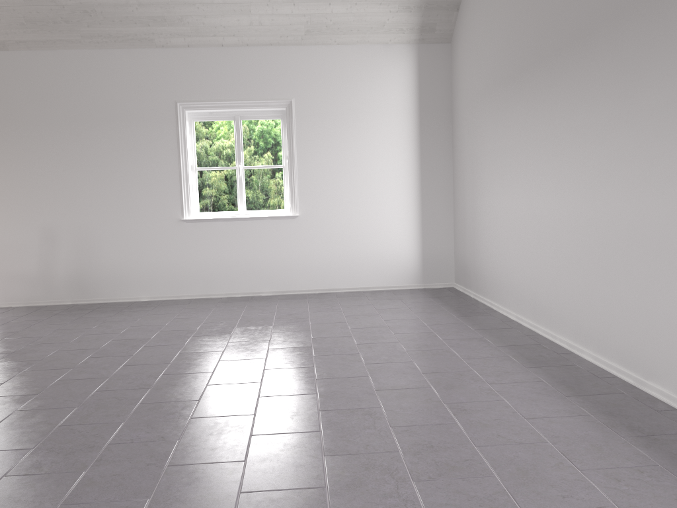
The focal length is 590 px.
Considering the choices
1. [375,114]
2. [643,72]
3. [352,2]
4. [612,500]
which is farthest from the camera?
[375,114]

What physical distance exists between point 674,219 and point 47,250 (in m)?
5.79

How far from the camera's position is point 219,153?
643 cm

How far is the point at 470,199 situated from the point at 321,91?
1.95m

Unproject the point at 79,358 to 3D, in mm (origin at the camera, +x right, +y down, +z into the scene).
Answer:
(-1749, 704, 3961)

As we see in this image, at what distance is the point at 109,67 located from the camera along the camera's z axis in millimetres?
6069

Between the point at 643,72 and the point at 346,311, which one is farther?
the point at 346,311

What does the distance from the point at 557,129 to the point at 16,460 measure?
349 cm

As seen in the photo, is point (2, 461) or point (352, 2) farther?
point (352, 2)

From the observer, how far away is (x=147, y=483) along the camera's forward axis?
2.13 metres

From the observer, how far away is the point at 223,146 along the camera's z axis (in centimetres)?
642

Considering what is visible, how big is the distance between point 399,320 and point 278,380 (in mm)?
1748

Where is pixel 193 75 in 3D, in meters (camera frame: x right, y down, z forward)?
(-1.52, -1.87, 6.13)

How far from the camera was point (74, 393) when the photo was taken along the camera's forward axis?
10.5 ft

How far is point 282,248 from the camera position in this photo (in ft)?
20.8

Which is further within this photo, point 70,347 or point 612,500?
point 70,347

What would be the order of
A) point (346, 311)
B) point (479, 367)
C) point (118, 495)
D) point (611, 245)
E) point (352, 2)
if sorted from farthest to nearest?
point (352, 2) > point (346, 311) > point (479, 367) > point (611, 245) > point (118, 495)

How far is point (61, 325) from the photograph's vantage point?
5.12 metres

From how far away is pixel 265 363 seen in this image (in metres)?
3.68

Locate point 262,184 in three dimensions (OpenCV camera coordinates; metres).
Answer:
(-0.84, -0.77, 6.49)

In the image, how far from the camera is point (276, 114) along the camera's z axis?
21.0 ft

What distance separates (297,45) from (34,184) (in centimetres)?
311

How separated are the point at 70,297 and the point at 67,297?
1.4 inches
